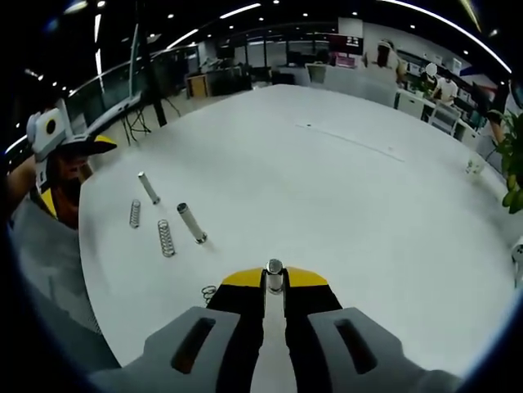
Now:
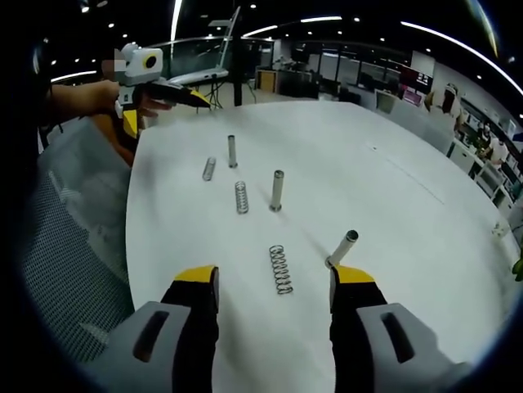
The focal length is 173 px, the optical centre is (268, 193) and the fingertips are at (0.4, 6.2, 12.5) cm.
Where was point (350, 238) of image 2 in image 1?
[272, 272]
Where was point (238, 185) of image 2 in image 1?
[160, 224]
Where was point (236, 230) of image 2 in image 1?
[167, 277]
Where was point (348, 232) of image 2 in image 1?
[270, 265]
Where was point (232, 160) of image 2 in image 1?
[152, 196]
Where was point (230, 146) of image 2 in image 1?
[144, 185]
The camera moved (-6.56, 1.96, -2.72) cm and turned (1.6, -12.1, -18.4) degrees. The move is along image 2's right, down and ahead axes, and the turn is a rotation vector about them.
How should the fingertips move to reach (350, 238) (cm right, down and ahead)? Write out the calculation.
In image 1: (272, 272)
Lens distortion: too large to triangulate
Estimated depth ~ 13.7 cm
Right of the camera ~ 7.2 cm
Down from the camera ~ 4.0 cm
From the fingertips = (right, down, depth) - fingertips = (7.2, 4.0, 13.7) - (0.4, 6.2, 12.5) = (6.8, -2.2, 1.2) cm
Is that point where the fingertips would close? no
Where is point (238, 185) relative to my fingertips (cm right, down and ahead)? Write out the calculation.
In image 1: (160, 224)
Lens distortion: too large to triangulate
Estimated depth ~ 26.1 cm
Right of the camera = (x - centre x) * depth / focal length = (238 - 268) * 26.1 / 173 = -4.5 cm
Down from the camera = (y - centre y) * depth / focal length = (185 - 193) * 26.1 / 173 = -1.2 cm
From the fingertips = (right, down, depth) - fingertips = (-4.5, -1.2, 26.1) - (0.4, 6.2, 12.5) = (-4.9, -7.4, 13.6) cm
Is that point where the fingertips would close? no
